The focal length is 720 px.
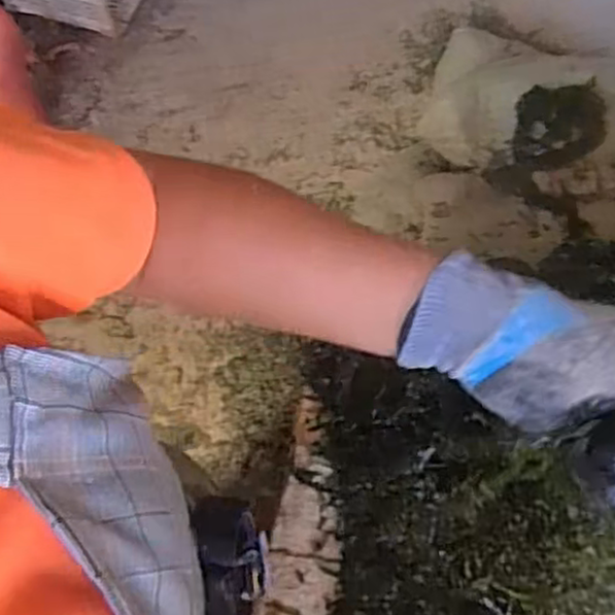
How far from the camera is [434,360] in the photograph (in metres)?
0.37

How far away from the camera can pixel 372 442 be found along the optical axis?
660mm

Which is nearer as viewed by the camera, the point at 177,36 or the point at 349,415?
the point at 349,415

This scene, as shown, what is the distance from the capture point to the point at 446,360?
366mm

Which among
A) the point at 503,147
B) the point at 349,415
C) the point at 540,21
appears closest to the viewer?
the point at 349,415

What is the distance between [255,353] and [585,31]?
1249 millimetres

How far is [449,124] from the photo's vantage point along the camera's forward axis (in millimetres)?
1387

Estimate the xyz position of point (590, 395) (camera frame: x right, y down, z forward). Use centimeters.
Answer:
(13.6, 4.1, 35.1)

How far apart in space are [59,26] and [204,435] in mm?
983

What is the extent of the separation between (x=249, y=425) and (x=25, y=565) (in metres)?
1.13

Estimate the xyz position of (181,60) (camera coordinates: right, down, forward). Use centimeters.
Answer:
(-29.3, -57.5, 161.7)

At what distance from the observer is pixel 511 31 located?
71.12 inches

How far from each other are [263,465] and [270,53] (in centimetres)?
93.3

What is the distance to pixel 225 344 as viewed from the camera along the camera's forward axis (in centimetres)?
140.9

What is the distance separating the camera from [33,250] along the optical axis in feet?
0.92

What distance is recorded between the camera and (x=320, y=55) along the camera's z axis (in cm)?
166.2

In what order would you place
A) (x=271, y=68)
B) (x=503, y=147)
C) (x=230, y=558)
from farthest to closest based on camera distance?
1. (x=271, y=68)
2. (x=503, y=147)
3. (x=230, y=558)

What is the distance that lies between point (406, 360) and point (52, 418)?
187 mm

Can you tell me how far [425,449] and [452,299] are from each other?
1.016ft

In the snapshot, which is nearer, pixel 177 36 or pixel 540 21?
pixel 177 36

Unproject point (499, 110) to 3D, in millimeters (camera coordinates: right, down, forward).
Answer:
(380, -389, 1389)

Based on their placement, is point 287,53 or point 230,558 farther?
point 287,53

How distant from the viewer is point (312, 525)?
0.67 meters
